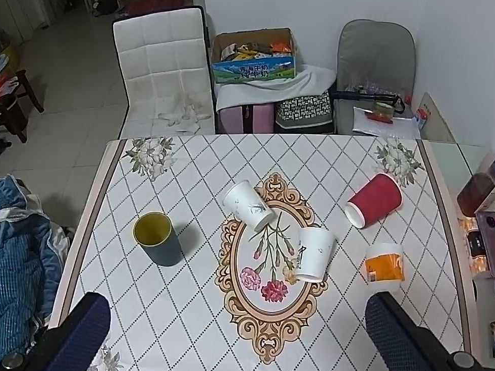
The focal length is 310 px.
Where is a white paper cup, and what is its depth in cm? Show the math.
Pixel: (248, 205)
Edge pixels: (231, 188), (264, 227)
Apparent span = √((264 - 231)² + (227 - 188)²) = 51 px
Real span ≈ 9.9 cm
Depth = focal length × real span / apparent span = 310 × 9.9 / 51 = 60.2 cm
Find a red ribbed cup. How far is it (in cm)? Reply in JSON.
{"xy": [374, 200], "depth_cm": 57.2}
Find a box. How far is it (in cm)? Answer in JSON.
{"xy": [255, 54], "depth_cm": 120.9}
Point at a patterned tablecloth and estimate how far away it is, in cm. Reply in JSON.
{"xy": [184, 339], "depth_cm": 50.7}
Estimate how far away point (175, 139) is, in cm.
78.2
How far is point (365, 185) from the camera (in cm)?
60.6
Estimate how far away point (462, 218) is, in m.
0.604
